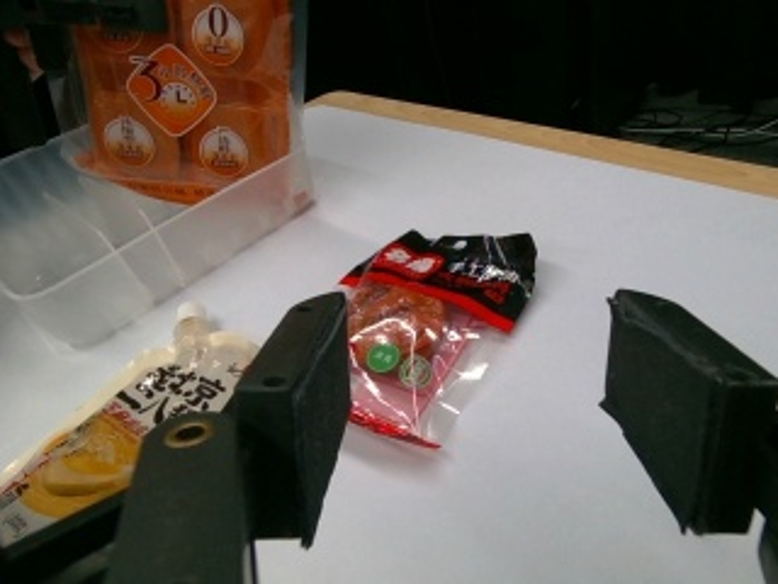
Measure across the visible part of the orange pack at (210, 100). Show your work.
True size ≈ 14.5 cm
Opposite edges: (86, 105), (293, 97)
Size in the image = √((293 − 86)² + (105 − 97)²) = 207 px
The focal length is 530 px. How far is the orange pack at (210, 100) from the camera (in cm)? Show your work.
Depth = focal length × true size / size in the image = 530 × 14.5 / 207 = 37.1 cm
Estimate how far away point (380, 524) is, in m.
0.218
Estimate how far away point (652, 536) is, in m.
0.195
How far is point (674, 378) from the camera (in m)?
0.077
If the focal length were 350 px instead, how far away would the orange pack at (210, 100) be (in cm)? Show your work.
Depth = focal length × true size / size in the image = 350 × 14.5 / 207 = 24.5 cm
